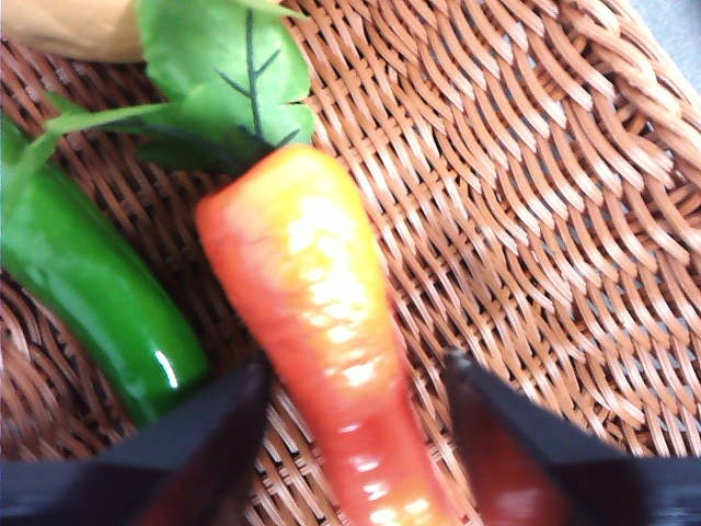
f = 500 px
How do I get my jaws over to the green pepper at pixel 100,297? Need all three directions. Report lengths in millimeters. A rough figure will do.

Left by 61 millimetres, up by 23 millimetres and back by 7 millimetres.

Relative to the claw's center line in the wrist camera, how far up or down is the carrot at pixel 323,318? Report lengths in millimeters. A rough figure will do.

Up by 18 millimetres.

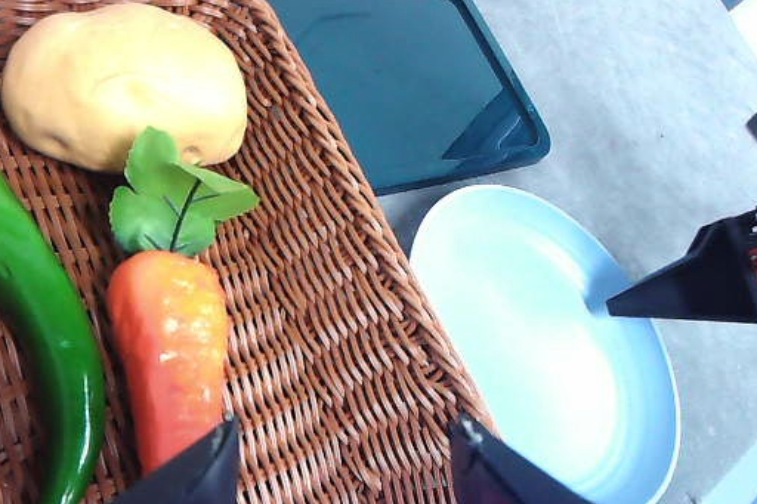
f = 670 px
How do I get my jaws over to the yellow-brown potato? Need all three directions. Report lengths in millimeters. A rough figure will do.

Left by 79 millimetres, up by 61 millimetres and forward by 139 millimetres.

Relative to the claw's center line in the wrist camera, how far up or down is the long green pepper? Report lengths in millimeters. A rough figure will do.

Up by 4 millimetres.

